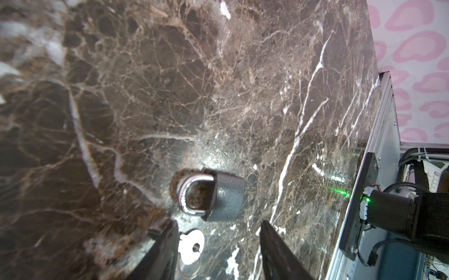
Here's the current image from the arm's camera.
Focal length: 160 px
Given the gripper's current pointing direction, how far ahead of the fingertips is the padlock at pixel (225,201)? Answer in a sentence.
Along the gripper's pointing direction, the padlock at pixel (225,201) lies ahead of the fingertips by 20 mm.

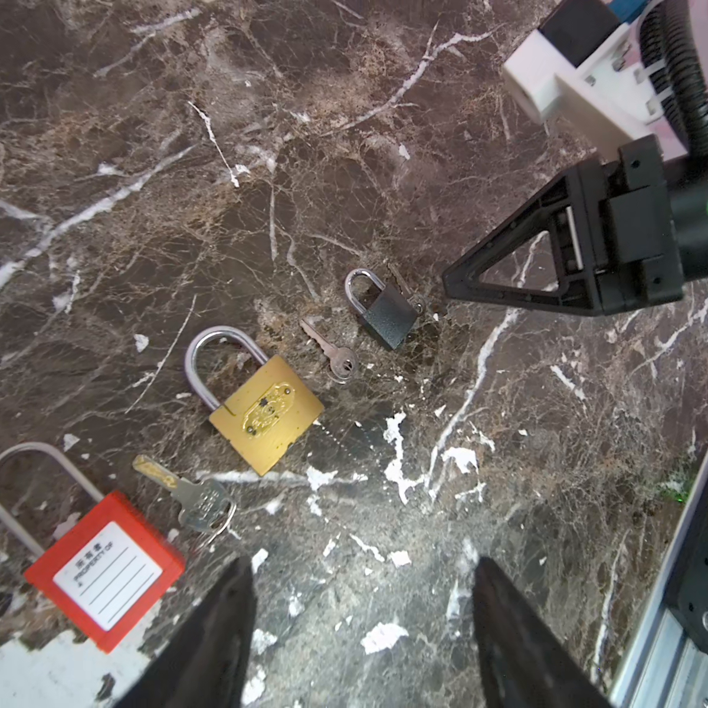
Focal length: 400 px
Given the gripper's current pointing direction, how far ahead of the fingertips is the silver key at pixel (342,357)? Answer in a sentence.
Along the gripper's pointing direction, the silver key at pixel (342,357) lies ahead of the fingertips by 154 mm.

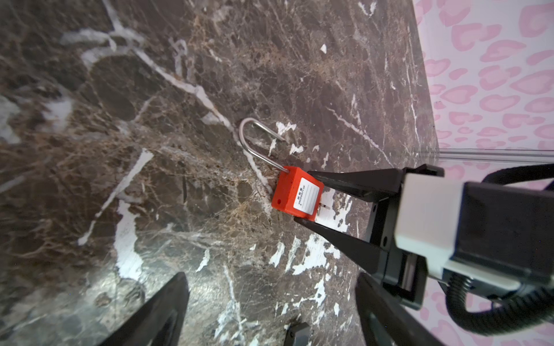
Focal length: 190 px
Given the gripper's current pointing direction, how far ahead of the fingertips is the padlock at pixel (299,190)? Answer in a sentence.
Along the gripper's pointing direction, the padlock at pixel (299,190) lies ahead of the fingertips by 87 mm.

